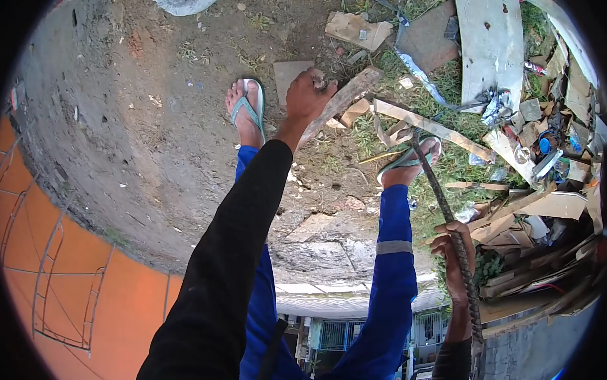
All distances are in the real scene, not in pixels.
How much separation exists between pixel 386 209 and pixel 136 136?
114.6 cm

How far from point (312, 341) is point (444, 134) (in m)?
10.328

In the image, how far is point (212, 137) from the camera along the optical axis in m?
0.702

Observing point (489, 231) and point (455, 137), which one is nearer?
point (455, 137)

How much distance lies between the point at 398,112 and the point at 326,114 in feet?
0.686

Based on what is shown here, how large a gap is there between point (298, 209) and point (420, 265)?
1.627 m

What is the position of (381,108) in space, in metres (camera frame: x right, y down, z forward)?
(0.219, -0.228, 0.514)

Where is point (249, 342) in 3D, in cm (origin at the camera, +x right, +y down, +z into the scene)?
(-11.7, 33.0, 33.9)

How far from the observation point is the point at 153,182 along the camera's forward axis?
1.018 meters

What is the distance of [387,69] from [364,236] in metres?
1.033

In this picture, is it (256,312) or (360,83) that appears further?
(360,83)

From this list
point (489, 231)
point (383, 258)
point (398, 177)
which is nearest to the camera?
point (383, 258)

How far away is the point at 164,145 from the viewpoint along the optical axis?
0.774m

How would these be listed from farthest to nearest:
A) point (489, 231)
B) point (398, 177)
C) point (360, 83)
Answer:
1. point (489, 231)
2. point (398, 177)
3. point (360, 83)

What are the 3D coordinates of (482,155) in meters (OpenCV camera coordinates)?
(0.609, -0.115, 0.487)

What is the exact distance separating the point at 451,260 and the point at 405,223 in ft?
0.826

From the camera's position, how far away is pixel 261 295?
414 mm

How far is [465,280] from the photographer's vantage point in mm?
243

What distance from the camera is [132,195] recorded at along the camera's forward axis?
1.145 m

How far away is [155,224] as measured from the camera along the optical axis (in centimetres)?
147.9

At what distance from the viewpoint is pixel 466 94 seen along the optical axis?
1.181ft

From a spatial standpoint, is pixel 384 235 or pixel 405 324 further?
pixel 384 235

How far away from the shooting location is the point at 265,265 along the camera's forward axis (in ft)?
1.591
